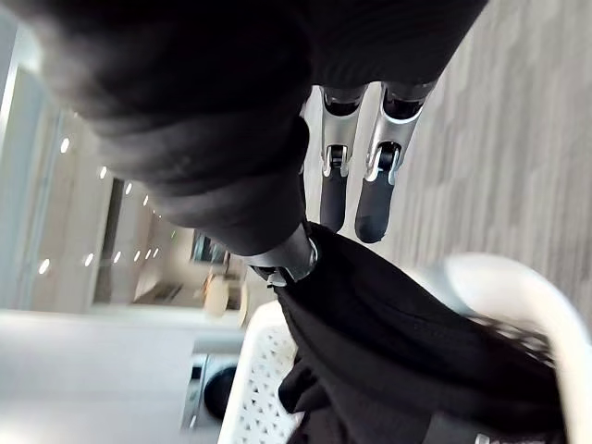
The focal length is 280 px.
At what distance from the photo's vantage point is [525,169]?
0.755m

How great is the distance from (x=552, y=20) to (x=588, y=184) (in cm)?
46.7

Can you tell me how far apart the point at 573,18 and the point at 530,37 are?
0.117 m

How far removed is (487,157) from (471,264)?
0.943 metres

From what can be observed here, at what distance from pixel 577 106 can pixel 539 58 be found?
0.200 m

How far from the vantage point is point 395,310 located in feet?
0.375

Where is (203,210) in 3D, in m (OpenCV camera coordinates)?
(-0.018, -0.005, 0.060)

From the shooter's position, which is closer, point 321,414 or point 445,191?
point 321,414

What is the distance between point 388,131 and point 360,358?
98mm

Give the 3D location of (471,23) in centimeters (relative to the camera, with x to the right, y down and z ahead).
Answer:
(4.3, -4.9, 6.5)

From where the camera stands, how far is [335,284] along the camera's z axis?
111 millimetres

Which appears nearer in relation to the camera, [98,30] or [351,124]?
[98,30]

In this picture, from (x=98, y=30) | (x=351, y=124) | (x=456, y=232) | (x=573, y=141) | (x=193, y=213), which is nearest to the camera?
(x=98, y=30)

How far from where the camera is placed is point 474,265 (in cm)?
13.3

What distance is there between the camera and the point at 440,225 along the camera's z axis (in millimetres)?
1027

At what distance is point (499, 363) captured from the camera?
4.63 inches

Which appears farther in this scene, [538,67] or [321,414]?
[538,67]

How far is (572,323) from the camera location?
10.0 centimetres

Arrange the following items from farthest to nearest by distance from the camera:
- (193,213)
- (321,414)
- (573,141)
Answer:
1. (573,141)
2. (321,414)
3. (193,213)

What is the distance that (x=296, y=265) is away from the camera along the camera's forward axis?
0.307ft

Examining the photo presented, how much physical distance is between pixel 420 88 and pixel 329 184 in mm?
54

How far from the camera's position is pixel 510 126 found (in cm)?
81.2

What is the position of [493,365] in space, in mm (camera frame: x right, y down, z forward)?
(87, 56, 117)
